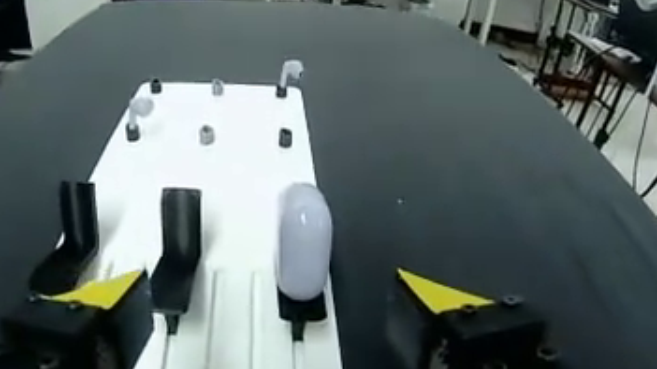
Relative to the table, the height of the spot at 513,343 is 12 centimeters.
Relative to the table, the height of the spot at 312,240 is 6 centimeters.
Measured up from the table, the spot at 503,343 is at 12 centimeters.
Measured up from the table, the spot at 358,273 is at 0 centimeters.
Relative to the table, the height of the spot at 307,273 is 5 centimeters.
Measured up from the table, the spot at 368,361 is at 0 centimeters.
